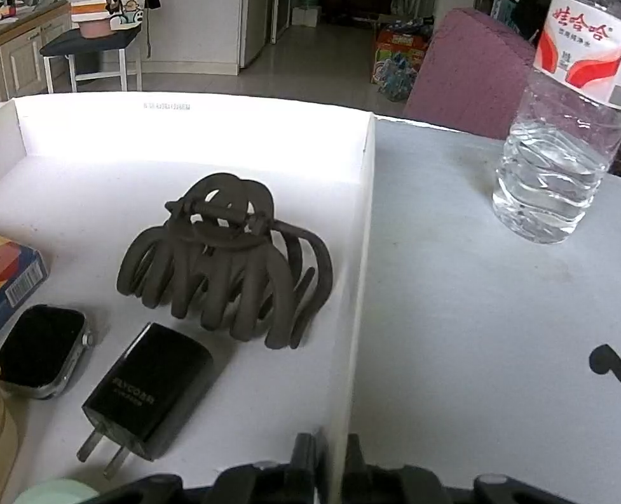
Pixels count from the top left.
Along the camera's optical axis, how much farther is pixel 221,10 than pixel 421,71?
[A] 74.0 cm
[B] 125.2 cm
B
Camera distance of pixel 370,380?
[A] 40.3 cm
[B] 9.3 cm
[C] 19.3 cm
C
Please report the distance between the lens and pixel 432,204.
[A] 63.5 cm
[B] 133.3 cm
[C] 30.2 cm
C
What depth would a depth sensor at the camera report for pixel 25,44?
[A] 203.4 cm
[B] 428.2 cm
A
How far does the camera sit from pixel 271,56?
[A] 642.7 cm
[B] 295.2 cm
B
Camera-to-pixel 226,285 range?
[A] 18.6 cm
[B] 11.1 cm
A
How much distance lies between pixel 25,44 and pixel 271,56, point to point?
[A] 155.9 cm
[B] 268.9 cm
A
